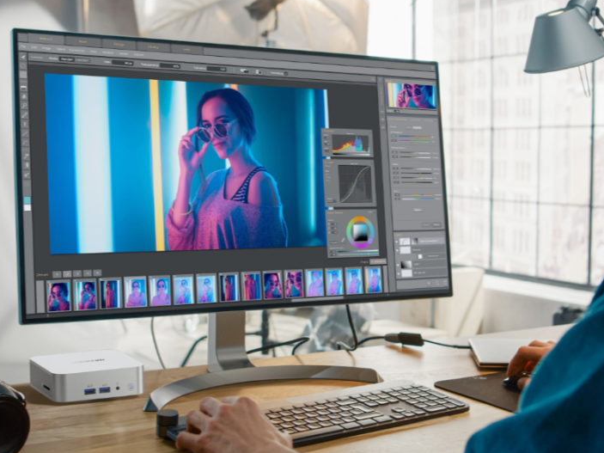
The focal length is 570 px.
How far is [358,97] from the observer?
103cm

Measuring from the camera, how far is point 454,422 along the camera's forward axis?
0.80 m

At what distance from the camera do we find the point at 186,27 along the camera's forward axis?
2286 mm

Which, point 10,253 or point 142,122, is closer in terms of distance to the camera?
point 142,122

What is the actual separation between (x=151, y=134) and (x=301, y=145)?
0.82 ft

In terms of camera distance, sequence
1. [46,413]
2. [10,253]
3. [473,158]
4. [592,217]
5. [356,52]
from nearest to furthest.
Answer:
[46,413], [10,253], [356,52], [592,217], [473,158]

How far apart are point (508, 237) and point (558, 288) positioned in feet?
1.66

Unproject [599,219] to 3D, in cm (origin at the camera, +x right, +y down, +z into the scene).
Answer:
(179, -4, 344)

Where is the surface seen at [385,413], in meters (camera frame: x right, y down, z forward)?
(0.12, 0.26, 0.79)

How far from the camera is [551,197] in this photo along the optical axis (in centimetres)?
371

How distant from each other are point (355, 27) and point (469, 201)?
2.07 meters

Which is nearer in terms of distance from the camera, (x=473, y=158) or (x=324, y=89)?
(x=324, y=89)

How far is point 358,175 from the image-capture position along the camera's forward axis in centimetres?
102

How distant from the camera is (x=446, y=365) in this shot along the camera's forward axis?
1103mm

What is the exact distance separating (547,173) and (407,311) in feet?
4.31

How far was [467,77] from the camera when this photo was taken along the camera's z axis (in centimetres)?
421

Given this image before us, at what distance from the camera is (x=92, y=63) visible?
2.86 feet

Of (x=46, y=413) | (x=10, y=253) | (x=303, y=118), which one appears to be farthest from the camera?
(x=10, y=253)

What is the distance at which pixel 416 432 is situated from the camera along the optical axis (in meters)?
0.76

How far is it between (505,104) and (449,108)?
43cm

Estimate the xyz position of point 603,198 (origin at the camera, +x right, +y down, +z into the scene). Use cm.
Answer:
(180, -16, 341)

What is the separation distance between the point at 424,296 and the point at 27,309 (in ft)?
2.15
